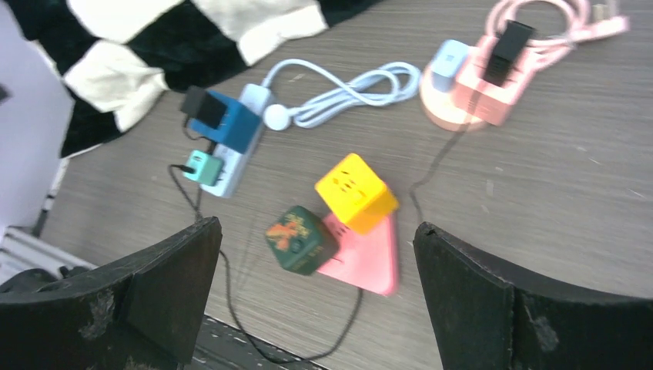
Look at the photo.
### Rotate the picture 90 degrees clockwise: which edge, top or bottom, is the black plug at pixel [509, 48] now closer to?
bottom

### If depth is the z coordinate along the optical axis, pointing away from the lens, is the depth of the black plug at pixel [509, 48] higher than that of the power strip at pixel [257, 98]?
no

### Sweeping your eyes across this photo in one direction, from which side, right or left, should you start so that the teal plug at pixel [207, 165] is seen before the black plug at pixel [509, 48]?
left

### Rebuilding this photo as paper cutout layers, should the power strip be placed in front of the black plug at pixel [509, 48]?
no

